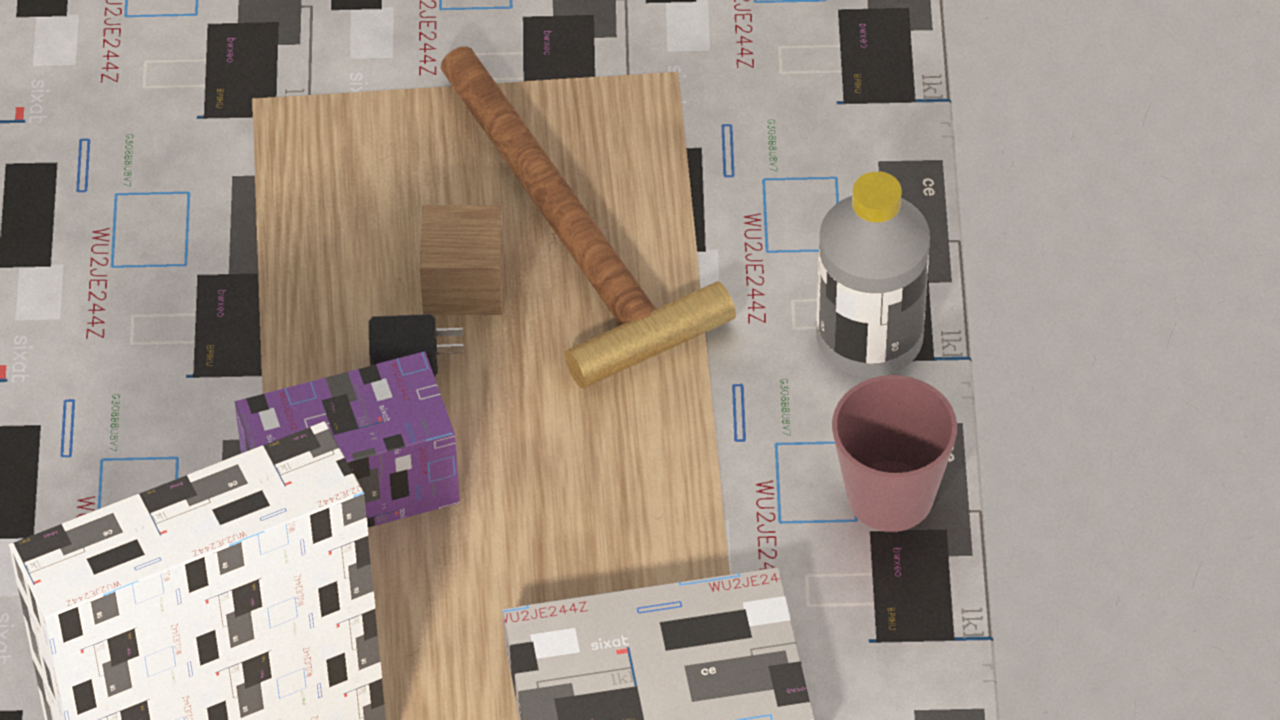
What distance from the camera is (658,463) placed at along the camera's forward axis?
9.849 feet

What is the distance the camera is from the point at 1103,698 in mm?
3971

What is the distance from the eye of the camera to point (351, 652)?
2.765 meters

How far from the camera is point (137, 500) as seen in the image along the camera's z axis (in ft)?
8.678

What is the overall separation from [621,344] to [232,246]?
0.273 meters

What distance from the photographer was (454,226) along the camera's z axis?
120.08 inches

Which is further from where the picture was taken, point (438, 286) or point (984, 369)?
point (984, 369)

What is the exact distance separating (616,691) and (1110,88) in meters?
1.624

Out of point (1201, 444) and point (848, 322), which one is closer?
point (848, 322)

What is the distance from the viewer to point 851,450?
9.745 feet

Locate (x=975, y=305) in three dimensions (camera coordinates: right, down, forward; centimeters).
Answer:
(29.5, -4.8, 421.2)

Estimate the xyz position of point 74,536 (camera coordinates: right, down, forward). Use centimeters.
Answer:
(-31.0, 9.7, 263.1)

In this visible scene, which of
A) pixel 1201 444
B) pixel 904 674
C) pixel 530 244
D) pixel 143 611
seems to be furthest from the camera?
pixel 1201 444

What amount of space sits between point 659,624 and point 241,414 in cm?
28.9

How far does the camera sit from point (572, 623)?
2886 mm

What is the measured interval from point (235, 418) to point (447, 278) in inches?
6.32

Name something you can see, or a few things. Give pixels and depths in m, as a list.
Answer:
- box (371, 432): 2.924 m
- bottle (872, 279): 2.959 m

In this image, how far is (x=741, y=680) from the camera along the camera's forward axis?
2.861 metres
